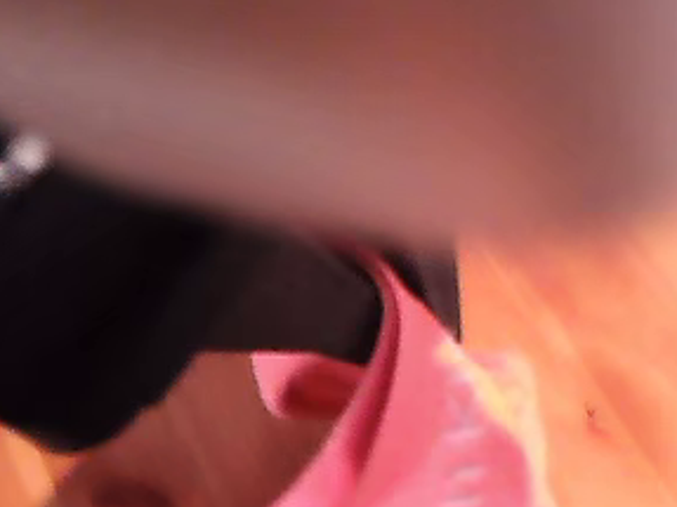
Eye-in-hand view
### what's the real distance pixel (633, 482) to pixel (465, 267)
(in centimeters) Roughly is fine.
11 cm

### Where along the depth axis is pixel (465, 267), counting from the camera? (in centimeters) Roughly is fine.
42 cm

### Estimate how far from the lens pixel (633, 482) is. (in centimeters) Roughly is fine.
38 cm

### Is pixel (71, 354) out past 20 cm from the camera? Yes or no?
no

